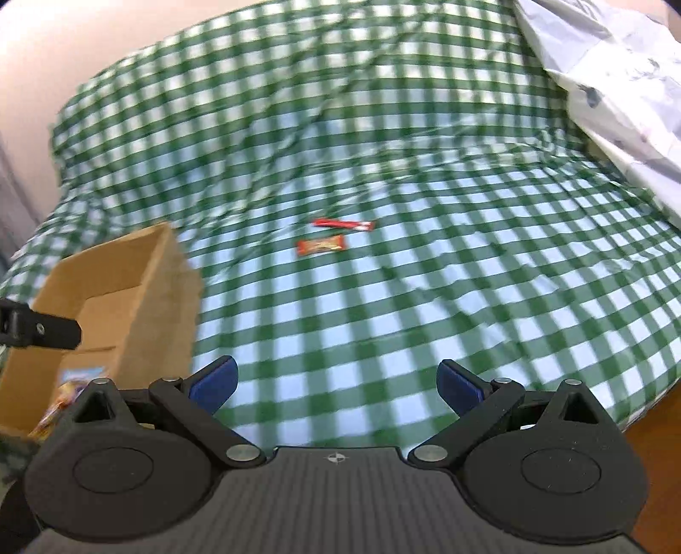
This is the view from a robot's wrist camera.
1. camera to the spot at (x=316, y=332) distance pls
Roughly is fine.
39 centimeters.
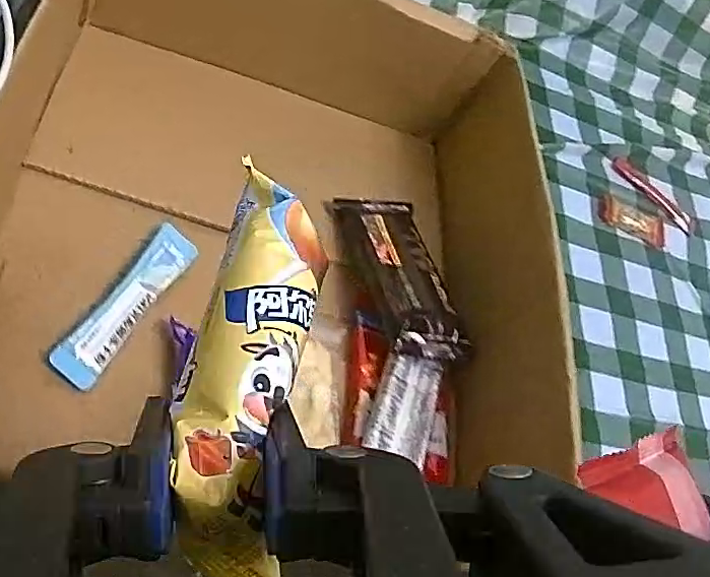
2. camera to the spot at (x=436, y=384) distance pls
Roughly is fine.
42 centimeters.
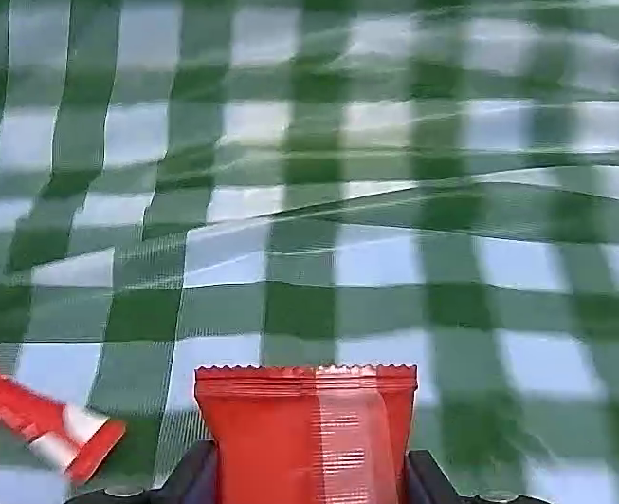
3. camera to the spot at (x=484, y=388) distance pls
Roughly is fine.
23 centimeters.
